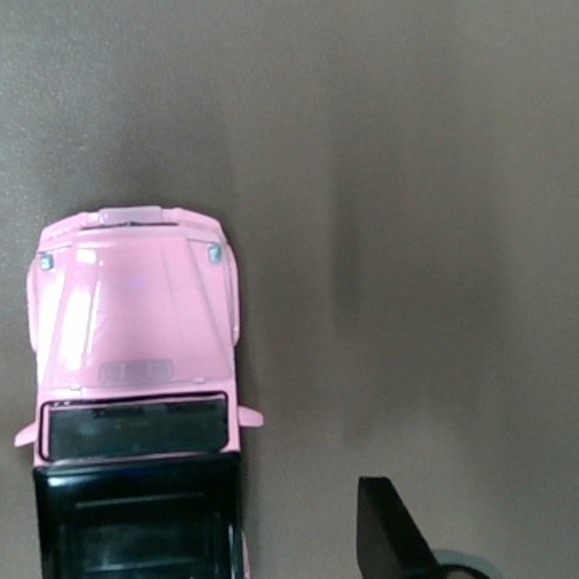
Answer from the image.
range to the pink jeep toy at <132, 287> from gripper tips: 0.06 meters
